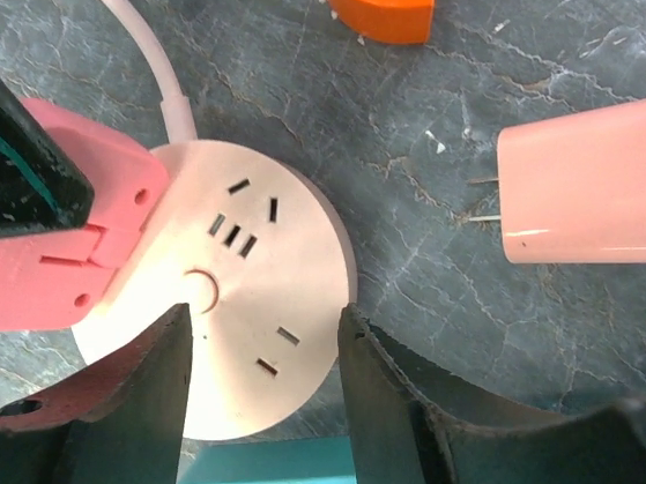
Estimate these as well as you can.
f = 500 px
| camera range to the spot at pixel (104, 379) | 3 in |
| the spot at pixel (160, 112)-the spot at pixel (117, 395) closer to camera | The spot at pixel (117, 395) |
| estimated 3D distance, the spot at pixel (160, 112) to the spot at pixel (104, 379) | 5 in |
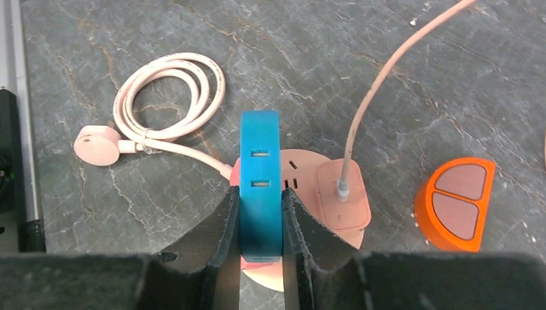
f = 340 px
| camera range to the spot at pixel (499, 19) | 12 in |
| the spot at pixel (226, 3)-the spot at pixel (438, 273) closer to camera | The spot at pixel (438, 273) |
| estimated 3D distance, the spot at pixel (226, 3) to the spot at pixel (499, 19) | 10 in |
